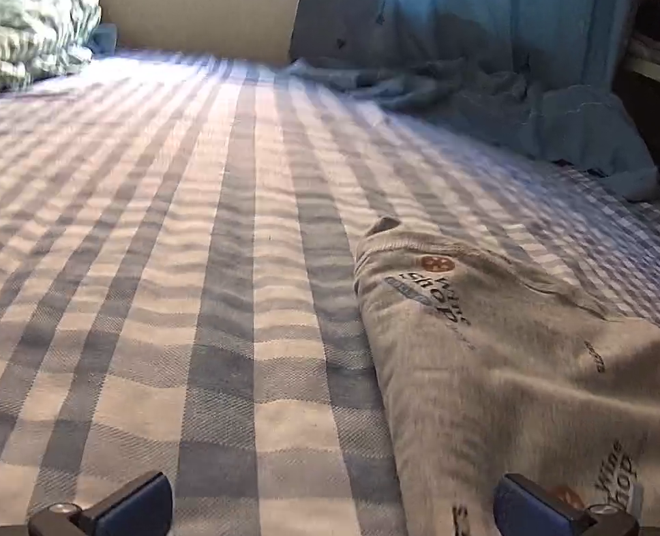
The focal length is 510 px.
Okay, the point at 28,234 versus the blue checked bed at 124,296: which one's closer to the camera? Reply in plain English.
It looks like the blue checked bed at 124,296 is nearer.
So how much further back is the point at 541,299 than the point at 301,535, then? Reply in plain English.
Around 12.2 cm deeper.
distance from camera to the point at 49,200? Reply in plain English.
About 32.4 cm.
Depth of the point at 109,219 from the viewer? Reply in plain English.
Maybe 31.0 cm.
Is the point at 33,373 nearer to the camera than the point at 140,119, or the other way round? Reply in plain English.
Pretty sure it's the point at 33,373.
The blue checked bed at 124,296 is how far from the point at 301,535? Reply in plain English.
They're about 15.1 cm apart.
